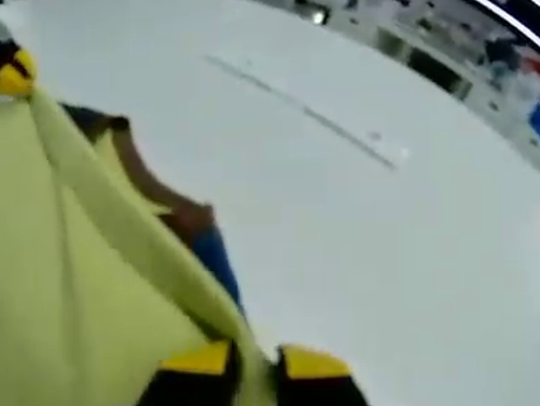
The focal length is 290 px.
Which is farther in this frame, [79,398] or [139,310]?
[139,310]

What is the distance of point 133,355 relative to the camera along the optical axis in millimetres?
94

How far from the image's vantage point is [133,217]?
0.418ft

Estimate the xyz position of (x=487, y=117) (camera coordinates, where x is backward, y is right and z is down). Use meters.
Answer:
(-1.572, 1.551, -0.604)

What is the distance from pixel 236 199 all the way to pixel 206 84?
0.181 m

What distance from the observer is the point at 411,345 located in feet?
0.493

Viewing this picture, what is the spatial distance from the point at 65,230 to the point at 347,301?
17.1cm

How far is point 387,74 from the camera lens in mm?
580

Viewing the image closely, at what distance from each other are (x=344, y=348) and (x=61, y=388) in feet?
0.467

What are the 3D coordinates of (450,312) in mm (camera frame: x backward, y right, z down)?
(-174, 134, 79)

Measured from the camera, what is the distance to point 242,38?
48.3 cm

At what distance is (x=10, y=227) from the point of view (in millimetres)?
127

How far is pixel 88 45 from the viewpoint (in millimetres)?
345

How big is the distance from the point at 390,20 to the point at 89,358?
2596 millimetres

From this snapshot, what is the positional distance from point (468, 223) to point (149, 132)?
32.6 centimetres

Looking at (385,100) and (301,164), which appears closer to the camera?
(301,164)

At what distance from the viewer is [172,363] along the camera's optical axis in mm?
86

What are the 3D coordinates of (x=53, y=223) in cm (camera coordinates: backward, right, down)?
(-13.8, -12.8, 1.1)

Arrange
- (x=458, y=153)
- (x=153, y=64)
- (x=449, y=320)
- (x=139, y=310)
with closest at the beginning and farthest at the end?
(x=139, y=310) < (x=449, y=320) < (x=153, y=64) < (x=458, y=153)

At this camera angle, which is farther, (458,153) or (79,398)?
(458,153)

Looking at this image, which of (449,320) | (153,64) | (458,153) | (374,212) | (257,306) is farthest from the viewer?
(458,153)

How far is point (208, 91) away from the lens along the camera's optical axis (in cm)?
29.6

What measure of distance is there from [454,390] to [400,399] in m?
0.048
